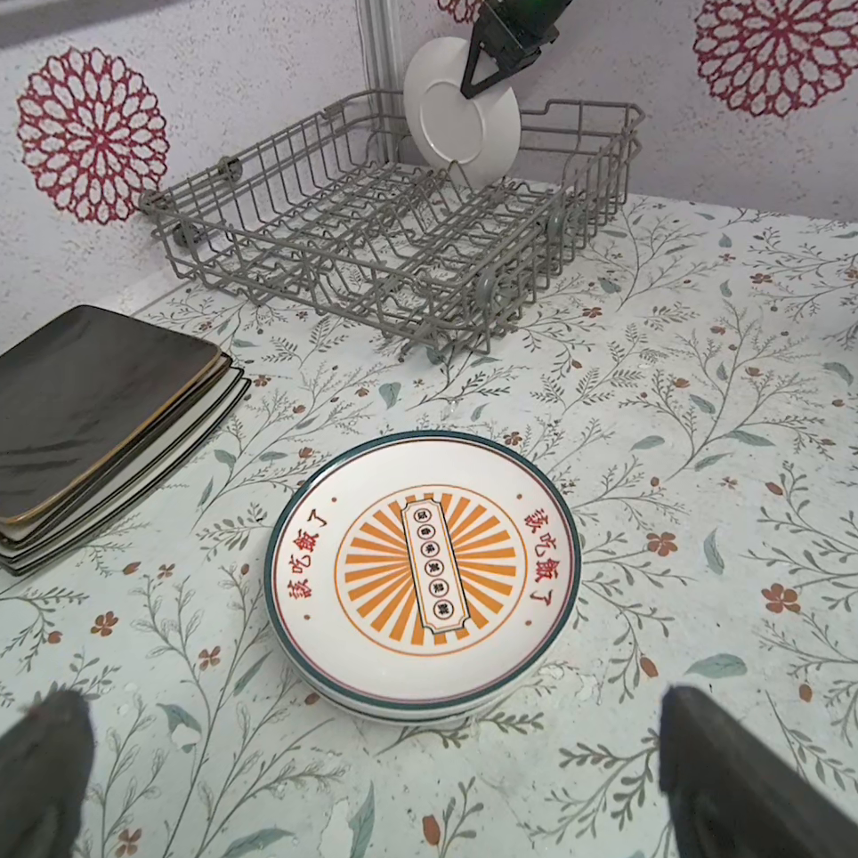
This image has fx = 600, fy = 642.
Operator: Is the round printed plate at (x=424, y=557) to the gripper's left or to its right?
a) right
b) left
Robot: a)
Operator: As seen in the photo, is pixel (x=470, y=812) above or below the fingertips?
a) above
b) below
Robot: b)
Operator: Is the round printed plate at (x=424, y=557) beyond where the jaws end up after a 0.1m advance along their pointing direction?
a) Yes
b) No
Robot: a)
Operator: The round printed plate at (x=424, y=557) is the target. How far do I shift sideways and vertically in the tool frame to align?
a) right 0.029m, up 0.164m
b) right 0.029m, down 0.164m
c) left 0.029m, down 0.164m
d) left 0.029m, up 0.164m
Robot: b)
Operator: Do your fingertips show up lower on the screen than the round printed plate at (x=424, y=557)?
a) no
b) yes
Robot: b)
